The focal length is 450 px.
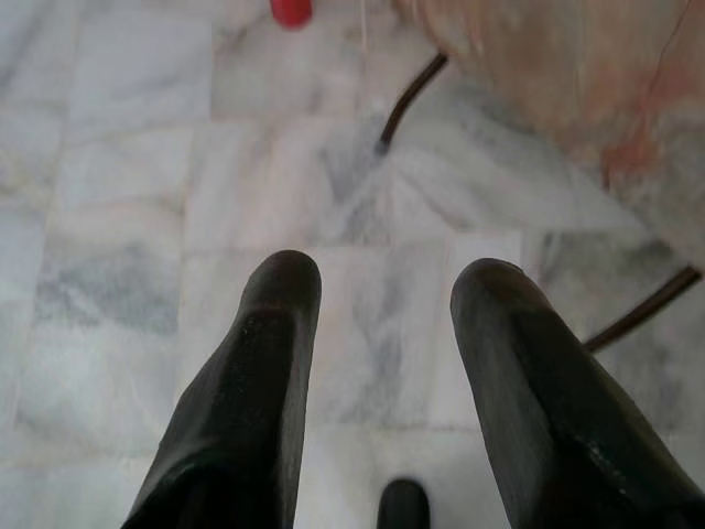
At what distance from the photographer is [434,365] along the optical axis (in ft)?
2.224

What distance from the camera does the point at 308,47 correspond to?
900 millimetres

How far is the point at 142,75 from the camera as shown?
2.950ft

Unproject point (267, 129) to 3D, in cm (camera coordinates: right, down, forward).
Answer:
(-17.1, -25.1, 84.4)

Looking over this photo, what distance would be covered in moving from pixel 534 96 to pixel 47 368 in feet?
2.669

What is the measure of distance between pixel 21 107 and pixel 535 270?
1033 mm

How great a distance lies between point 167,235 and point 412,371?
483 mm

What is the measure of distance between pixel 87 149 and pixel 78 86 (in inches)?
6.00

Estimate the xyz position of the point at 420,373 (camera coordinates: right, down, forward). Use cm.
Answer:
(9.5, 16.7, 67.4)

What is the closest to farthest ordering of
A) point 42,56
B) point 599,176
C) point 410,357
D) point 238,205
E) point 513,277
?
point 513,277 < point 599,176 < point 410,357 < point 238,205 < point 42,56

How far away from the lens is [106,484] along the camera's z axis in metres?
0.650

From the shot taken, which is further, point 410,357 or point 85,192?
point 85,192

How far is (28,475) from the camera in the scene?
660 millimetres

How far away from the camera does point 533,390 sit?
0.063m

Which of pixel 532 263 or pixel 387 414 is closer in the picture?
pixel 387 414

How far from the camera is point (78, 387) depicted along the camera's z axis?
27.60 inches

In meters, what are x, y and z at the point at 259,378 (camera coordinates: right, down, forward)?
(-0.013, 0.016, 0.061)

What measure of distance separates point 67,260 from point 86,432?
0.301 meters

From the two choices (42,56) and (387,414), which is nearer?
(387,414)

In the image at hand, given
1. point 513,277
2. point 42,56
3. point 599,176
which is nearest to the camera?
point 513,277

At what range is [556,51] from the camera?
44.1 centimetres

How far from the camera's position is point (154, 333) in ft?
2.377

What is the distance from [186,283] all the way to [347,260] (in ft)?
0.901
